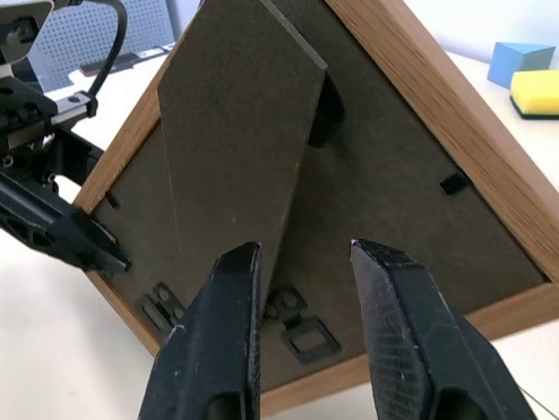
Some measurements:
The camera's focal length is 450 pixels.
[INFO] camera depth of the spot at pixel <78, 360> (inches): 11
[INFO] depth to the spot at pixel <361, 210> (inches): 5
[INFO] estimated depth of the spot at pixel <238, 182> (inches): 5
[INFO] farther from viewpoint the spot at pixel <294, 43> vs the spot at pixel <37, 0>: spot at pixel <37, 0>
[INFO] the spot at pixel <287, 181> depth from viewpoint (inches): 4
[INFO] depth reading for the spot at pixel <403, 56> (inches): 4
